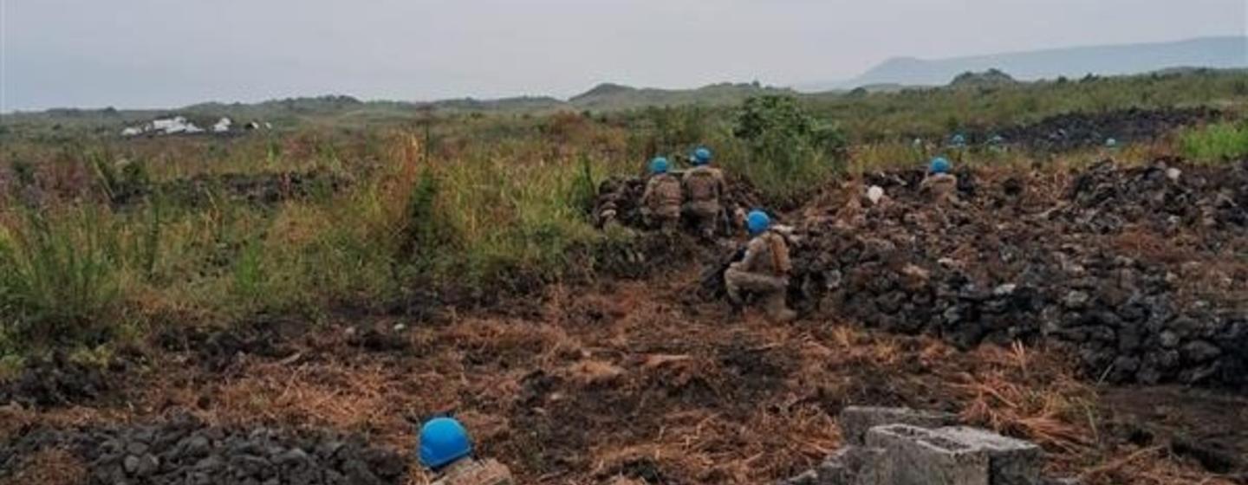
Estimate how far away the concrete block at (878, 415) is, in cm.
406.6
